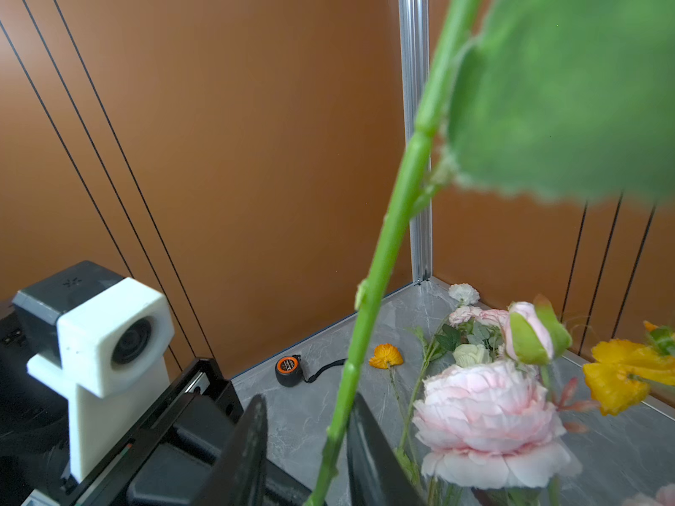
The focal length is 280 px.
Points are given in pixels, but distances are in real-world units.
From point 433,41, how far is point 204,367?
72.5 centimetres

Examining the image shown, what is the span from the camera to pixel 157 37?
0.41 meters

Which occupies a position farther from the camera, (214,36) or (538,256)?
(538,256)

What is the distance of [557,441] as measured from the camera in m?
0.15

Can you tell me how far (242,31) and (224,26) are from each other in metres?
0.03

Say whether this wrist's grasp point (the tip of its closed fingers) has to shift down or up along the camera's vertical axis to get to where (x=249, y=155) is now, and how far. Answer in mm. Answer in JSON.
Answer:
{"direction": "up", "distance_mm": 230}

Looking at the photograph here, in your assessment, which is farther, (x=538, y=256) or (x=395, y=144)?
(x=395, y=144)

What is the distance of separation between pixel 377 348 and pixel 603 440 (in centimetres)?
34.4

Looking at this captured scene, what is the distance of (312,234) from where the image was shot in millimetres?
680

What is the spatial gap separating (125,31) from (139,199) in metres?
0.24

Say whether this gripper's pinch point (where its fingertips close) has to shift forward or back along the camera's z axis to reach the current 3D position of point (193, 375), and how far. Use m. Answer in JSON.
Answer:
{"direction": "forward", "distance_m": 0.073}

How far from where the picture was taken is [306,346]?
695mm

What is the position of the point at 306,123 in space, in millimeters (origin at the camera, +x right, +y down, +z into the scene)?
(-69, -255, 585)

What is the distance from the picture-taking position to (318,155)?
623 mm

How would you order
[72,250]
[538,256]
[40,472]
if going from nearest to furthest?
[40,472] < [72,250] < [538,256]

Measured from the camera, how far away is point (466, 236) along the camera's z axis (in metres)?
0.74

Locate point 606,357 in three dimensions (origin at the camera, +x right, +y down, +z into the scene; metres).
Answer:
(0.241, 0.088, 0.291)

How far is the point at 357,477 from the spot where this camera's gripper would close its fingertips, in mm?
28

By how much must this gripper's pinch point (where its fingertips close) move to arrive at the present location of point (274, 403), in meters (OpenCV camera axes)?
(-0.120, 0.236, 0.477)

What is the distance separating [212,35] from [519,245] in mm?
695

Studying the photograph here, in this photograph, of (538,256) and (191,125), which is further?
(538,256)

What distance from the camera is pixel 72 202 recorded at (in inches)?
16.74

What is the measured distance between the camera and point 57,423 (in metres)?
0.15

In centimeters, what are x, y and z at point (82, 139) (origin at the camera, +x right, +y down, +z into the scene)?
(-41.1, -17.1, 40.7)

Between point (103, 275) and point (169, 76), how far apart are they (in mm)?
476

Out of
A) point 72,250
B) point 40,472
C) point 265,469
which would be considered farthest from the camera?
point 72,250

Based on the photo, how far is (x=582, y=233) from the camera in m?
0.53
